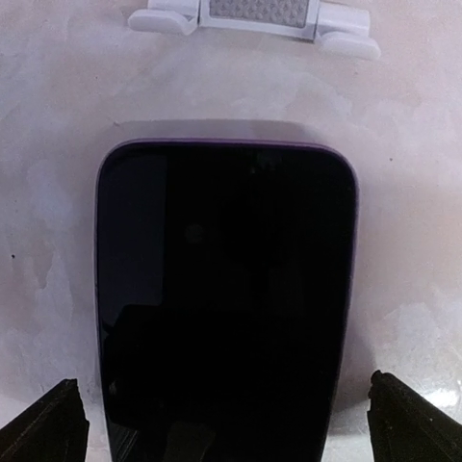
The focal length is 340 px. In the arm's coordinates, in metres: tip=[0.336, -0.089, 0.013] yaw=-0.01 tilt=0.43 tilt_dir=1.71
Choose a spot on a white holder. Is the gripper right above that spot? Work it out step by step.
White holder: at (338, 28)
Where the gripper would land: (226, 399)
Gap right in the picture ≈ 0.035 m
Gap up in the picture ≈ 0.108 m
Picture right, in the arm's axes = (cos(yaw), sin(yaw)) = (cos(-0.01), sin(-0.01)) = (1.000, -0.010)
Picture up, in the arm's axes = (-sin(yaw), cos(yaw)) = (0.010, 1.000)
Move = gap right · picture right + gap up · picture up = 0.035 · (1.000, -0.010) + 0.108 · (0.010, 1.000) = (0.036, 0.108) m
Goal = tip + move = (0.336, -0.089) + (0.036, 0.108) = (0.372, 0.019) m
Length of the move = √(0.036² + 0.108²) = 0.114 m
Lined up (within 0.02 m)? 0.114 ≥ 0.02, so no
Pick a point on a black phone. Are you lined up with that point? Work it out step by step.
Black phone: at (224, 247)
Where the gripper would land: (226, 399)
Gap right in the picture ≈ 0.001 m
Gap up in the picture ≈ 0.047 m
Picture right, in the arm's axes = (cos(yaw), sin(yaw)) = (cos(-0.01), sin(-0.01)) = (1.000, -0.010)
Picture up, in the arm's axes = (-sin(yaw), cos(yaw)) = (0.010, 1.000)
Move = gap right · picture right + gap up · picture up = 0.001 · (1.000, -0.010) + 0.047 · (0.010, 1.000) = (0.001, 0.047) m
Goal = tip + move = (0.336, -0.089) + (0.001, 0.047) = (0.337, -0.042) m
Length of the move = √(0.001² + 0.047²) = 0.047 m
Lined up (within 0.02 m)? 0.047 ≥ 0.02, so no
